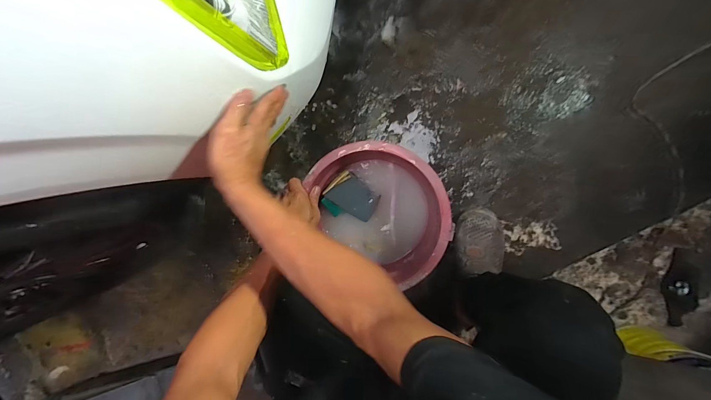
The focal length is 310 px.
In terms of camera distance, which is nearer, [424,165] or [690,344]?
[424,165]

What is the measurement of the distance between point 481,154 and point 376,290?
1.700ft

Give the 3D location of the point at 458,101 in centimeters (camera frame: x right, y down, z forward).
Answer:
(24.1, -23.0, 72.3)

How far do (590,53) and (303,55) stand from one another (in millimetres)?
636

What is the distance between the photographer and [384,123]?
29.50 inches

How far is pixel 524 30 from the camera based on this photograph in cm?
68.8

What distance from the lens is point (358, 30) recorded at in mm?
752

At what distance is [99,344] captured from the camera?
87.9 centimetres

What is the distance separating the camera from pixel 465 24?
2.333ft

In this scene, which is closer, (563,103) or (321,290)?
(321,290)

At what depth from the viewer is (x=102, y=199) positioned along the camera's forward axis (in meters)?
0.436

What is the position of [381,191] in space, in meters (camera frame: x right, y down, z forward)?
(0.053, -0.018, 0.641)

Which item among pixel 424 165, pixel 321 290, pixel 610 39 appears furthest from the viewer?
pixel 610 39

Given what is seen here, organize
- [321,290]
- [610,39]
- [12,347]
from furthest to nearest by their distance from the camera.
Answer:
[12,347] > [610,39] > [321,290]

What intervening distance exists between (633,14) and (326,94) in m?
0.673

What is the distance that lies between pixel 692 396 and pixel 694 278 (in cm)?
31.1

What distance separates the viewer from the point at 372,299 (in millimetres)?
334

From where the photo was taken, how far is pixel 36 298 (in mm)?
671

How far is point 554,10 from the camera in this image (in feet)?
2.203

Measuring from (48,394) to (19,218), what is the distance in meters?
0.862

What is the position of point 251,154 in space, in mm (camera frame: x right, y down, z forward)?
(-122, -53, 364)

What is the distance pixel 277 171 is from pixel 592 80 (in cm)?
75.8

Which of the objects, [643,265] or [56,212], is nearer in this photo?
[56,212]
